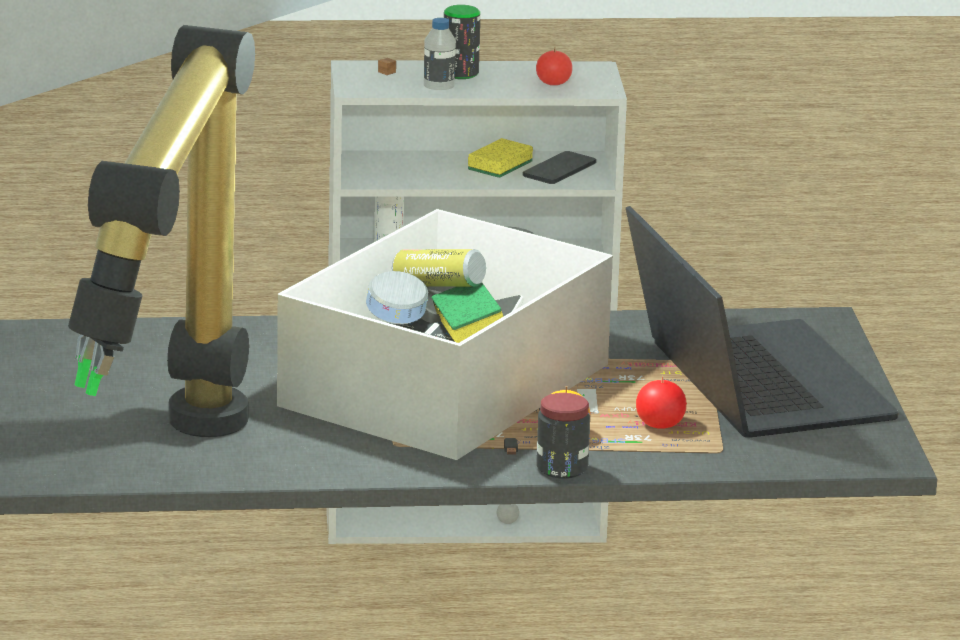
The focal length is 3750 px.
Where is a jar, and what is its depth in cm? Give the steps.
Position in the image: (563, 435)
Endpoints: (561, 478), (565, 393)
Apparent span = √((565 - 561)² + (478 - 393)²) = 85 px
Real span ≈ 11.4 cm
Depth = focal length × real span / apparent span = 3750 × 11.4 / 85 = 502.9 cm
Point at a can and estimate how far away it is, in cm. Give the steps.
Position in the image: (442, 266)
Endpoints: (392, 268), (485, 268)
Apparent span = 485 - 392 = 93 px
Real span ≈ 13.9 cm
Depth = focal length × real span / apparent span = 3750 × 13.9 / 93 = 560.5 cm
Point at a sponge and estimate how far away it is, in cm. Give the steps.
Position in the image: (466, 310)
Endpoints: (442, 321), (489, 294)
Apparent span = √((489 - 442)² + (321 - 294)²) = 54 px
Real span ≈ 8.0 cm
Depth = focal length × real span / apparent span = 3750 × 8.0 / 54 = 555.6 cm
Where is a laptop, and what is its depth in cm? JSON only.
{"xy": [768, 355], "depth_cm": 542.9}
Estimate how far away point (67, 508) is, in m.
4.976
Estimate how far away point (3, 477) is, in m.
5.012
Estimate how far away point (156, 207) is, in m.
4.587
